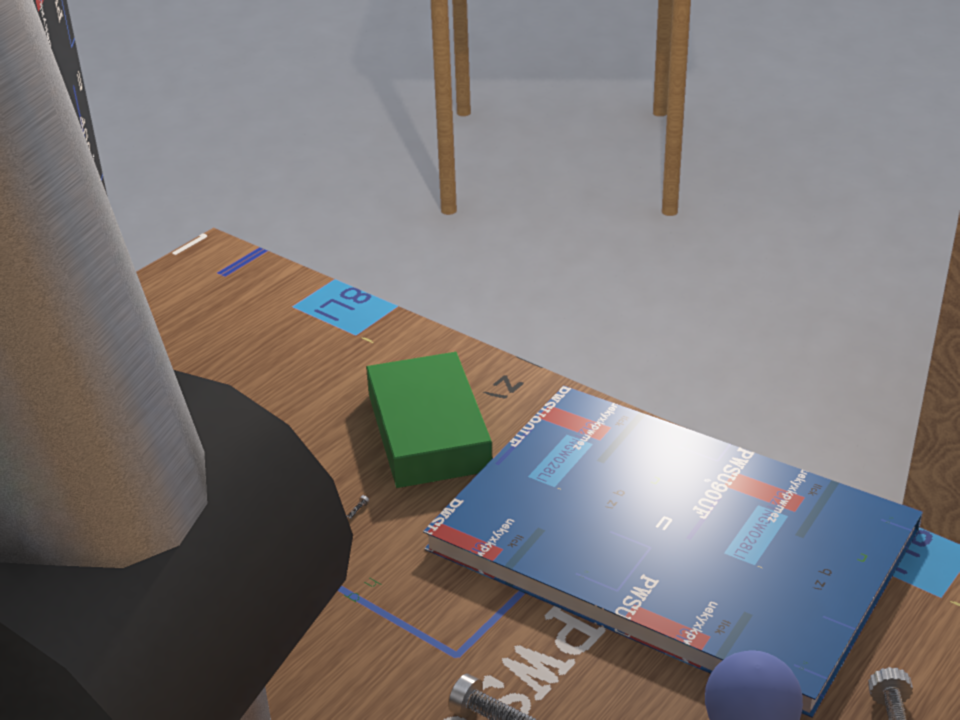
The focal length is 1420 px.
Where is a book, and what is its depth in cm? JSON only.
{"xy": [678, 539], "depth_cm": 72.7}
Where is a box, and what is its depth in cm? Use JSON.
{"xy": [428, 419], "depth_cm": 79.9}
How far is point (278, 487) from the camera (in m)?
0.47
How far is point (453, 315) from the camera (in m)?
2.19
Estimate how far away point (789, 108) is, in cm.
273.8
